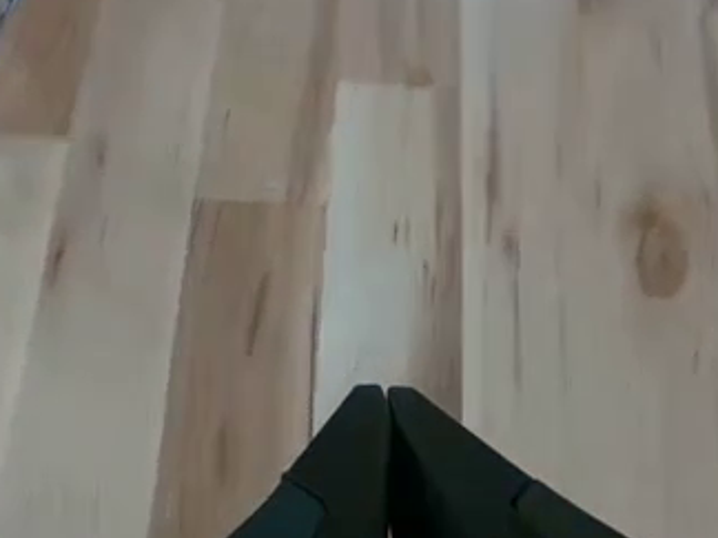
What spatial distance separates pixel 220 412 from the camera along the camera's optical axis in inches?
8.18

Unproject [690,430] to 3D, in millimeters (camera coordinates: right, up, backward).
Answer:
(99, -49, -216)

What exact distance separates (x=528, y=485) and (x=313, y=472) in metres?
0.022

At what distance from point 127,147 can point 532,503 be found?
0.670ft

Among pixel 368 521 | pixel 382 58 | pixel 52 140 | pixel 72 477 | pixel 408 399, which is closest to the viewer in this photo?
pixel 368 521

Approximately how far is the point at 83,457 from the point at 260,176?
10.4 centimetres

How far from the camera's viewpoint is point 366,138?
0.247m

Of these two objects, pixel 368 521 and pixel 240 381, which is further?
pixel 240 381

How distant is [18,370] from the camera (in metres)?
0.208

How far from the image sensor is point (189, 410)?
207 mm

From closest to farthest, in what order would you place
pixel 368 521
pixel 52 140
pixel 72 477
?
pixel 368 521
pixel 72 477
pixel 52 140

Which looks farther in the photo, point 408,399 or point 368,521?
point 408,399

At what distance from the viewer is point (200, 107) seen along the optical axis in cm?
24.7

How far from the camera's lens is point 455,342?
22.2cm

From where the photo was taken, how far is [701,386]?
0.222 m

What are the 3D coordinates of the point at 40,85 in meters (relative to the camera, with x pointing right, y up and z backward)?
(-0.110, 0.064, -0.246)

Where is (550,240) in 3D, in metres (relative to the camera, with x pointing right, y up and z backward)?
(0.062, 0.009, -0.237)

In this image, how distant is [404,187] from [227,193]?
0.192ft

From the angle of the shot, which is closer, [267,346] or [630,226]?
[267,346]

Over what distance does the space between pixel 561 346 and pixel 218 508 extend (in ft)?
0.373

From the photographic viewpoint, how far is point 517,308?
0.227 meters

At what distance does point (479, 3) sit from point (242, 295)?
0.470 feet

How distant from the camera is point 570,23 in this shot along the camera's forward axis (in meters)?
0.272
